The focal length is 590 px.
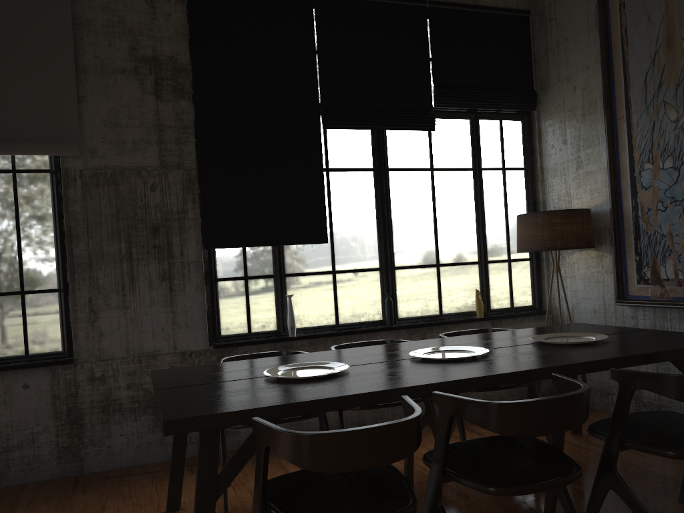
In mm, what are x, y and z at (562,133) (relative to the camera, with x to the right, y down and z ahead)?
(2386, -1531, 6400)

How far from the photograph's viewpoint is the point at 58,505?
4.42 metres

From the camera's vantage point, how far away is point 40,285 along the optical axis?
5.10 meters

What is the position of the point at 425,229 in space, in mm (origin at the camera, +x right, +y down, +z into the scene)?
(892, -495, 6349)

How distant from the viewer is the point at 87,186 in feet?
16.9

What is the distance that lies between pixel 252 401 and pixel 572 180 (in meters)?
4.75

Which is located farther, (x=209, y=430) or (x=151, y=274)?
(x=151, y=274)

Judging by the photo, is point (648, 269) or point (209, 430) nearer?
point (209, 430)

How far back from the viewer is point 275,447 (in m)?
2.44

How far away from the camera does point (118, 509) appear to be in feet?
13.9

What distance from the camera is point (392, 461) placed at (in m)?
2.42

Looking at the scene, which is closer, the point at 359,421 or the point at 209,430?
the point at 209,430

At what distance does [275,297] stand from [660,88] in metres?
3.93

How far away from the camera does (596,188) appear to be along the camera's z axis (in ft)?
19.6

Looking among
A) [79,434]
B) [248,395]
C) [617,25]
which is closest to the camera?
[248,395]

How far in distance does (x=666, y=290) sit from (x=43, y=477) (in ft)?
18.4

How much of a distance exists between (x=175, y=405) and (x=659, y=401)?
4.53 m

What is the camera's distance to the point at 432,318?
6.34m

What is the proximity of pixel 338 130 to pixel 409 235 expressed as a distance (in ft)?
4.33

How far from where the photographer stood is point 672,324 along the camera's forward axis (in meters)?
5.25

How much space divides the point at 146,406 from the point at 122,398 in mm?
219

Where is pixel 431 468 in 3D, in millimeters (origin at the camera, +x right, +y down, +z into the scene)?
(447, 968, 2968)

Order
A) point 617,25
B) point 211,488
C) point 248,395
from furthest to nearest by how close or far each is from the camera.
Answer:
point 617,25
point 248,395
point 211,488
